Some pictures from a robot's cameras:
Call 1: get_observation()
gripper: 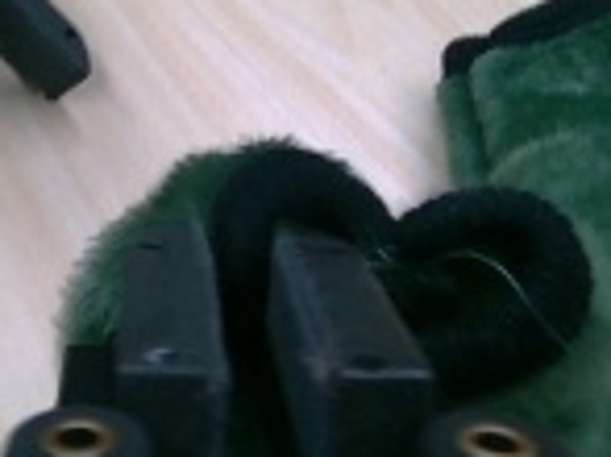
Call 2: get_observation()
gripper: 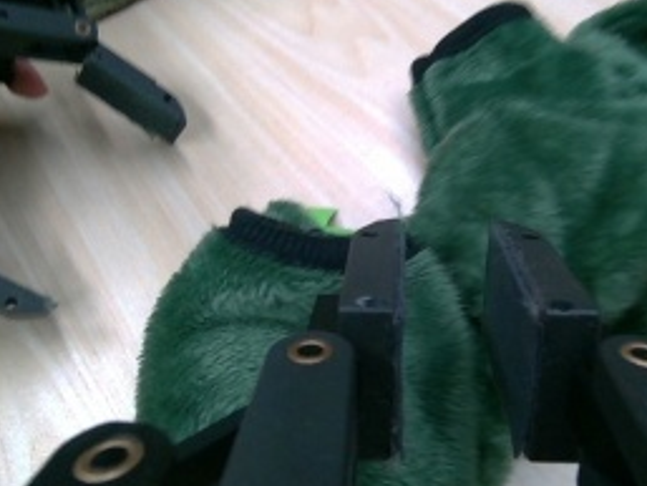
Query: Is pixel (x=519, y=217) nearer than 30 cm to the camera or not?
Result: yep
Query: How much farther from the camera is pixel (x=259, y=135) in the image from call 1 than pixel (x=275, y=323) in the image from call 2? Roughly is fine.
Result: 13 cm
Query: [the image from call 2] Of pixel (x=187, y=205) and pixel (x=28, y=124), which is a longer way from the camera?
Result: pixel (x=28, y=124)
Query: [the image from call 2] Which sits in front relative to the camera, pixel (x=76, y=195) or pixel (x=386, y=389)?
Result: pixel (x=386, y=389)
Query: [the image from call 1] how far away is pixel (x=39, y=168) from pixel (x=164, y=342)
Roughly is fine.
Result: 17 cm
